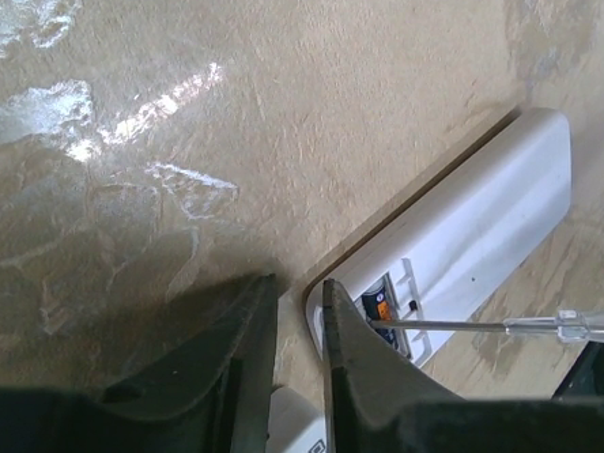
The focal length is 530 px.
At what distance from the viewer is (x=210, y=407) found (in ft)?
0.227

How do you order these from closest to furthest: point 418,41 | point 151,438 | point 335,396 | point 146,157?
point 151,438, point 335,396, point 146,157, point 418,41

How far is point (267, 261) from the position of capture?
0.495 feet

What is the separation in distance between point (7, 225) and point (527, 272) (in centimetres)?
23.6

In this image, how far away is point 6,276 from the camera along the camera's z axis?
10.8 centimetres

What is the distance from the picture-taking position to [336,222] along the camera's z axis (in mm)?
164

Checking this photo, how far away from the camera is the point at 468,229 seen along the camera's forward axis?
182mm

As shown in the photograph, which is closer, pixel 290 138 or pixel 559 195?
pixel 290 138

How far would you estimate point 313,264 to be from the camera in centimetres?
16.3

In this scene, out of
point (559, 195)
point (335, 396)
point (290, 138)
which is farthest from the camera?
point (559, 195)

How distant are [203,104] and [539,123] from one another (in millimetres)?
137

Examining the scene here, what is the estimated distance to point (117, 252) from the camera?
0.122 metres

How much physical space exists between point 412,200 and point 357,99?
0.048 meters

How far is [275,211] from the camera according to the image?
0.484 feet

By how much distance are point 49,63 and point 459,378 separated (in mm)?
217

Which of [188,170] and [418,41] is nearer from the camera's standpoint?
[188,170]

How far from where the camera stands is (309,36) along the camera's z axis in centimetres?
13.7

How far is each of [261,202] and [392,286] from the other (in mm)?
53

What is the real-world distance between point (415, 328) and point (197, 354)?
103 mm

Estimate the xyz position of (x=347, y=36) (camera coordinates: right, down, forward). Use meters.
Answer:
(0.013, -0.053, 0.145)

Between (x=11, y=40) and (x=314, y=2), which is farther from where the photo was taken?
(x=314, y=2)

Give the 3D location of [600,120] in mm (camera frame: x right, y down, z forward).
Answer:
(159, -56, 271)

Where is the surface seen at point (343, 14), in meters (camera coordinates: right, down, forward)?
(0.011, -0.058, 0.142)
